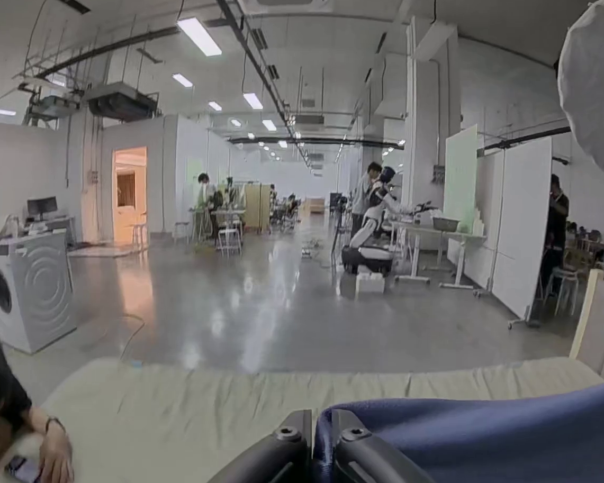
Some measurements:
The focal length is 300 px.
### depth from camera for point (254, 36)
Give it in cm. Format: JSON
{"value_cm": 558.6}

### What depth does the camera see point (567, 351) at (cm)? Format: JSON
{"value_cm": 175.2}

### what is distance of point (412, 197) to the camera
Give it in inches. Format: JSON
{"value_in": 216.5}

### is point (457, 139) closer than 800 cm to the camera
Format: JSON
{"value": true}

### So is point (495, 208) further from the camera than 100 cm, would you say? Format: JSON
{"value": true}

